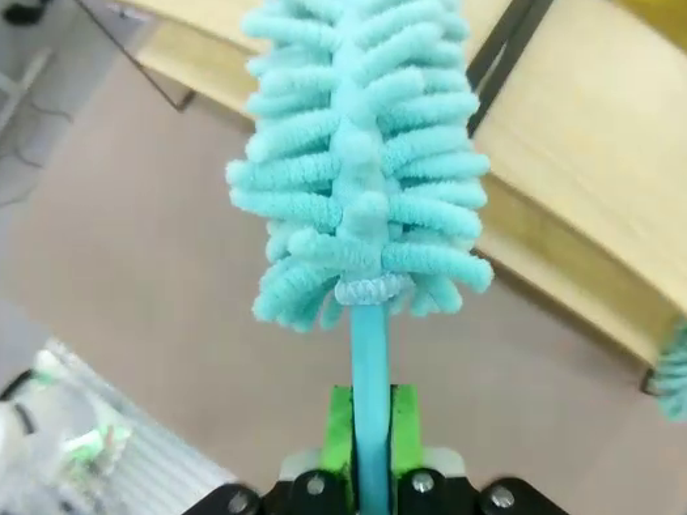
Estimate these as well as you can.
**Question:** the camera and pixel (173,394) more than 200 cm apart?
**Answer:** no

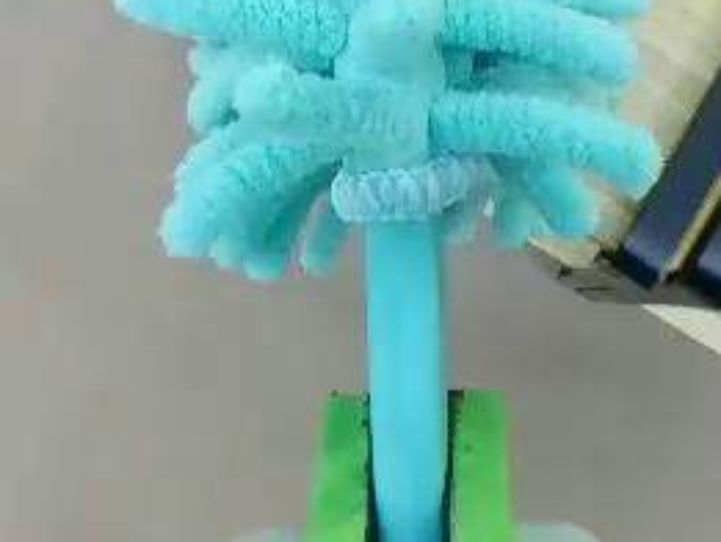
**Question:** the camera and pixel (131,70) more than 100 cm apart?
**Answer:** no

